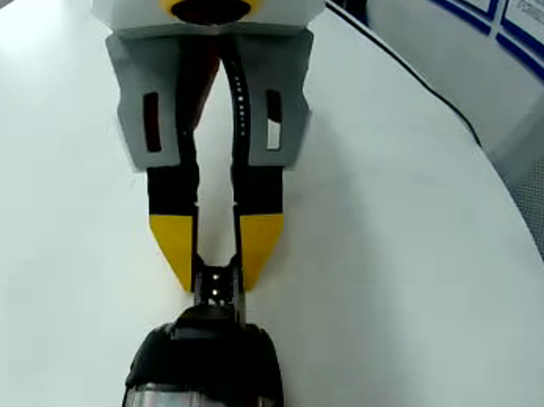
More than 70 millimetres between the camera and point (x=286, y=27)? Yep
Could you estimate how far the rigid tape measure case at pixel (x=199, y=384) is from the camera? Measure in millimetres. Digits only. 68
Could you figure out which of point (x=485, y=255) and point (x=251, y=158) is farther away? point (x=485, y=255)
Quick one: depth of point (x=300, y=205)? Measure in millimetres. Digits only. 225
